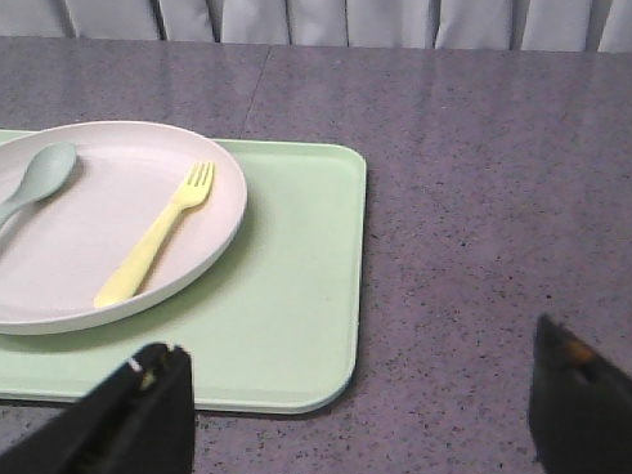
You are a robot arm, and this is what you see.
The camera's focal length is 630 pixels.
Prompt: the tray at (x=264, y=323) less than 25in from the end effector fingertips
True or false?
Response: true

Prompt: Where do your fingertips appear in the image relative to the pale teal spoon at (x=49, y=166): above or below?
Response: below

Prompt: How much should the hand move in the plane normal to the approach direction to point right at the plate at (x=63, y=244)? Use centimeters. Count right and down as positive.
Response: -20.0, 10.7

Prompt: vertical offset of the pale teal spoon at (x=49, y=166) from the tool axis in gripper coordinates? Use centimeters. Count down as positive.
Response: 7.2

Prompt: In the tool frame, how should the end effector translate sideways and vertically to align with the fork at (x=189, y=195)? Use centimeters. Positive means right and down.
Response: -12.3, 8.7

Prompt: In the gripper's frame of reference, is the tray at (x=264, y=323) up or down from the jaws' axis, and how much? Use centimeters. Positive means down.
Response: 13.0

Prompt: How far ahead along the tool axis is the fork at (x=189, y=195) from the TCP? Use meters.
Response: 0.353

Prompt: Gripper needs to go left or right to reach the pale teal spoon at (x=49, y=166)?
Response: left

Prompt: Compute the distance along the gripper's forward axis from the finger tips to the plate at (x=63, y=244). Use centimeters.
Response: 30.5

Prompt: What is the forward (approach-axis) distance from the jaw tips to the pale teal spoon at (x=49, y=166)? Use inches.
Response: 14.7

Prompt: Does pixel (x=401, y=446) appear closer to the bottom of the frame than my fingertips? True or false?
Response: true

